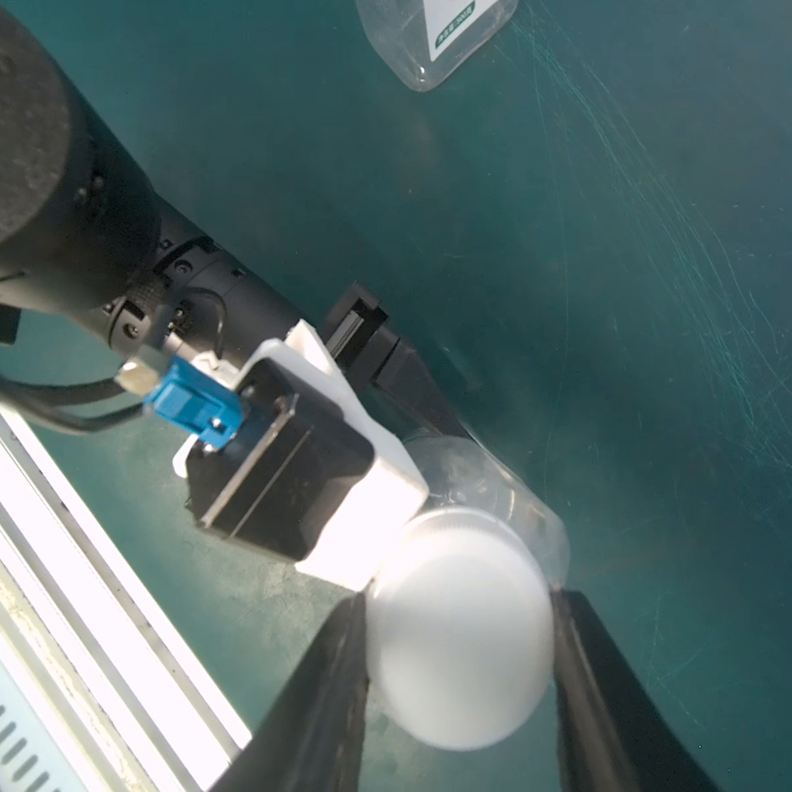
How far apart are the jaw tips and the white cap at x=458, y=629? Give it in cm.
Answer:
0.8 centimeters
